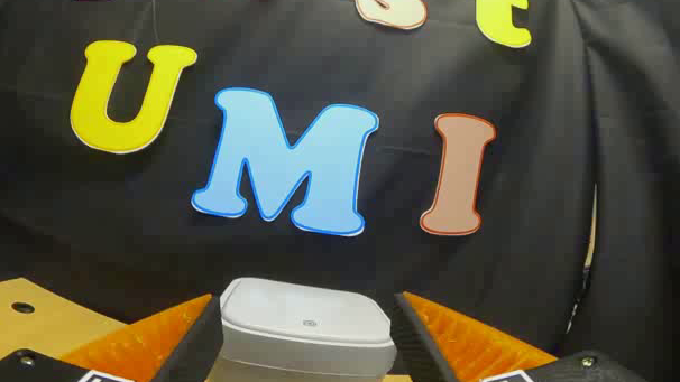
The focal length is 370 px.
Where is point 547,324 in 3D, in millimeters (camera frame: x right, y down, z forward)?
(507, 385, 713)

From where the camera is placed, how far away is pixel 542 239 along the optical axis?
739 mm

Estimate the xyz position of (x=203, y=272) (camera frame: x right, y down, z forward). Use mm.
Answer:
(-280, 202, 695)

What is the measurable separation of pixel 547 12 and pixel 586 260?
772 millimetres

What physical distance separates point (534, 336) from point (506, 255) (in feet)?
0.849

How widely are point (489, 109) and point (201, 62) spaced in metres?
0.671

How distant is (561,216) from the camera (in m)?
0.726

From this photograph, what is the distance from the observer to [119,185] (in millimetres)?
669

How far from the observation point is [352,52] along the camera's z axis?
2.408 feet

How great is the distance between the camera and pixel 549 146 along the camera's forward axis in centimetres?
75.1

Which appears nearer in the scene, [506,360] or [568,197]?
[506,360]

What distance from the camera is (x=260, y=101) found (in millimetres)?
699

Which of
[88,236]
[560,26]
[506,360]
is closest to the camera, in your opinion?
[506,360]

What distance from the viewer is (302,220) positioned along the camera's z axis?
0.698 metres

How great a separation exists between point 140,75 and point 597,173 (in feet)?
3.568

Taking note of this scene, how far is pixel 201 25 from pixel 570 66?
3.076 feet

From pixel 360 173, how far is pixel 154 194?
434 mm

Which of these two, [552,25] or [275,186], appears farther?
[552,25]

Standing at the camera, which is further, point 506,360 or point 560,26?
point 560,26

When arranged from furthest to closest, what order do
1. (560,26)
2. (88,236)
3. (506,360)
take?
1. (560,26)
2. (88,236)
3. (506,360)

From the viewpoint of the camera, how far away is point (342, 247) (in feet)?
2.378

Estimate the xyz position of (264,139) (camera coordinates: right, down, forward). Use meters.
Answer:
(-0.151, -0.115, 0.694)

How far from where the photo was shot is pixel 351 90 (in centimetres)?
72.6
